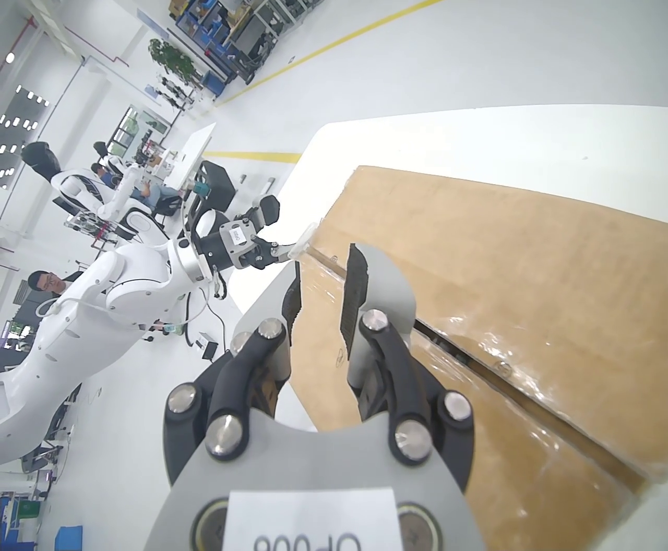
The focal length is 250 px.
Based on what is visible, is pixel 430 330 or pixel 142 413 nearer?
pixel 430 330

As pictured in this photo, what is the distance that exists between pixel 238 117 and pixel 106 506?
16.019ft

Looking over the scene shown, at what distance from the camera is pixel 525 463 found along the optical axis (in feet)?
0.371

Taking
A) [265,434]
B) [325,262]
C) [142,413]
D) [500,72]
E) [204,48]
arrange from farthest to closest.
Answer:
[204,48] → [142,413] → [500,72] → [325,262] → [265,434]

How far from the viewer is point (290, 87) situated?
2.822m

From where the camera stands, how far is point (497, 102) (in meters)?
1.085

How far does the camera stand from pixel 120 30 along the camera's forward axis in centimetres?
442.8

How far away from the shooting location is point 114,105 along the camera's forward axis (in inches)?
202.36

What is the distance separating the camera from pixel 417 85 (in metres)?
1.471

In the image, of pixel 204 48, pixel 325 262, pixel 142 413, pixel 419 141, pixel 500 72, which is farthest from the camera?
pixel 204 48

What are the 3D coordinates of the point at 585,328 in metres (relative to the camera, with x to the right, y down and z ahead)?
(0.134, 0.033, 0.118)

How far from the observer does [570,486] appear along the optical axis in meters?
0.101

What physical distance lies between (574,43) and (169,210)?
14.886 ft

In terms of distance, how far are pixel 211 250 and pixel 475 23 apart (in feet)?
6.768

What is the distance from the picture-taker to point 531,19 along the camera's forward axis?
3.695ft

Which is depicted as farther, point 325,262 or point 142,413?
point 142,413

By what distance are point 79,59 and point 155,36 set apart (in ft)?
5.748

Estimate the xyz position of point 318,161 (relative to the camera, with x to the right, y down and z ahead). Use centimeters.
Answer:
(-2.4, -28.7, 69.2)

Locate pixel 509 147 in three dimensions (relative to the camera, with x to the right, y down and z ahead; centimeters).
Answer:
(27.0, -17.2, 35.1)

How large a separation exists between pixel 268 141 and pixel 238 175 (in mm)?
487

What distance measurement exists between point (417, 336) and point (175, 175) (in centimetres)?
227.9

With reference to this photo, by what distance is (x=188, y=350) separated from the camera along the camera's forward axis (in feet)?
6.751

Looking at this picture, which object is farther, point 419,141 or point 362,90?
point 362,90
